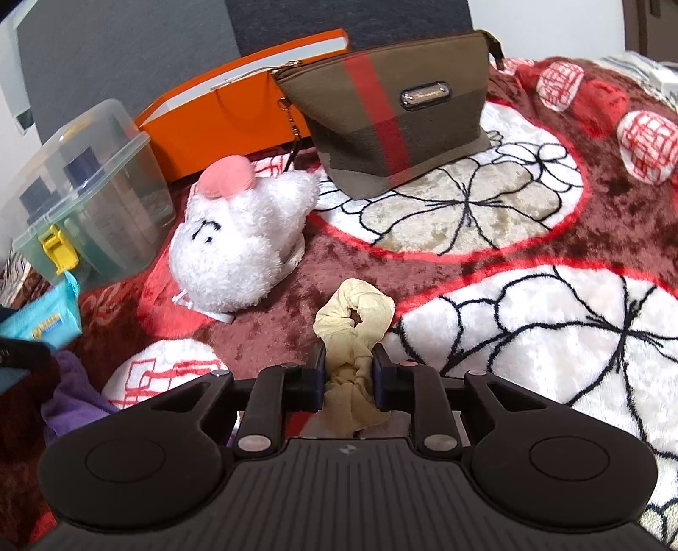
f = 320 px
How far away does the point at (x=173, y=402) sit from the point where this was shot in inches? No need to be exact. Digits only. 3
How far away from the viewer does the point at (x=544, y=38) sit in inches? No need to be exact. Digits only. 15
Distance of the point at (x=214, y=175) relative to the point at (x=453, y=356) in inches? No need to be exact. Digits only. 7
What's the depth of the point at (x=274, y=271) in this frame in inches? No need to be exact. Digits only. 7
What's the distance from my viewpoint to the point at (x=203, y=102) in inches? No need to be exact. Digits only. 11
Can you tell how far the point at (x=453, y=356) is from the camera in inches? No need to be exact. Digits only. 6
